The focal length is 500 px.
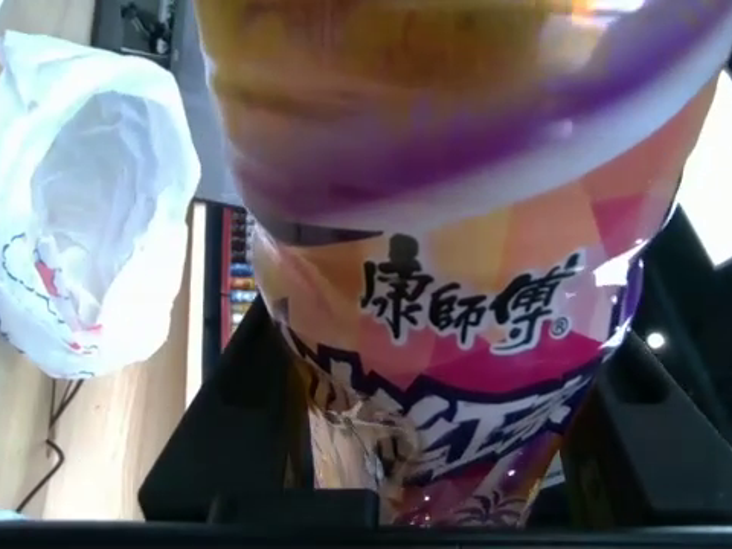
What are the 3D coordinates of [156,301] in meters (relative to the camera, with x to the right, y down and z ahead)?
(-0.255, 0.033, 0.617)

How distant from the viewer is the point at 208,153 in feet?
2.913

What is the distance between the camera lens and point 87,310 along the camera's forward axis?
58.3 cm

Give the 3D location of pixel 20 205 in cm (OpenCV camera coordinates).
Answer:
(-27.0, -5.4, 40.0)

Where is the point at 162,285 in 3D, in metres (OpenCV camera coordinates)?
(-0.251, 0.014, 0.627)

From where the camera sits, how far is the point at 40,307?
1.363 feet

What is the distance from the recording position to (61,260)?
0.591 meters

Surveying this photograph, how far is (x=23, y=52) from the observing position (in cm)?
37.2

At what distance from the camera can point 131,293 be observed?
1.990 feet

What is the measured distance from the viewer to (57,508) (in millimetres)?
652

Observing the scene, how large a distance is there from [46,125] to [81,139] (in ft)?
0.519

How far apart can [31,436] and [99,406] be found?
7.44 inches

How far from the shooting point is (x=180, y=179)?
1.946ft

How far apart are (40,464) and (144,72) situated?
46.1 cm

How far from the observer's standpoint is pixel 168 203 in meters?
0.612
